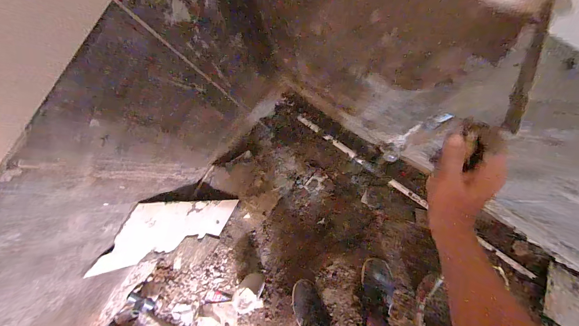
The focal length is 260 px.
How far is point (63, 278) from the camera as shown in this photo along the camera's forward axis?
1.900 feet

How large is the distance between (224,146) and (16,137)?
0.60m

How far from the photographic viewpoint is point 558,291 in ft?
3.20

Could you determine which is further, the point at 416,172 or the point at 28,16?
the point at 416,172

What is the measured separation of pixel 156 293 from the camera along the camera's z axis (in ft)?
3.37

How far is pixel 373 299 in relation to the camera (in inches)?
40.88

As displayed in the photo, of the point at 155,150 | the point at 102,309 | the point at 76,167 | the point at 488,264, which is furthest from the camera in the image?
the point at 488,264

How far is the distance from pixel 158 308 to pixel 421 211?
1102 mm

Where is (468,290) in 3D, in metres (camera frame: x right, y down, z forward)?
(0.679, 0.480, 0.983)

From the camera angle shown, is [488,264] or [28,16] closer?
[28,16]

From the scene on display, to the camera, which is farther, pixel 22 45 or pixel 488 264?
pixel 488 264

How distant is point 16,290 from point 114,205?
20.8 cm

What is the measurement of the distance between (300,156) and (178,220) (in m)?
0.61

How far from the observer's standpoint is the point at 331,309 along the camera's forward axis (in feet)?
3.36

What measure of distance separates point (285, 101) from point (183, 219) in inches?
25.07

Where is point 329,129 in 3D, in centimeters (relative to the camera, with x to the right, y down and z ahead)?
(18.0, -15.2, 117.2)

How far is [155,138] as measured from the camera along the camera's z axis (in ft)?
1.90

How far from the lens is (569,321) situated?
3.151 ft

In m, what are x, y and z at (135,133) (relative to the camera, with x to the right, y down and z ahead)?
(-0.308, -0.059, 0.519)

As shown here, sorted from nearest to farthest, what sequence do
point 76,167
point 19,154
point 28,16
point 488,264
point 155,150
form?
point 28,16 < point 19,154 < point 76,167 < point 155,150 < point 488,264

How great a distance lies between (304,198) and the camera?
125.3 cm

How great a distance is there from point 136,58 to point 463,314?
1291 millimetres

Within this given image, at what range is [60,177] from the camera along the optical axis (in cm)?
42.4
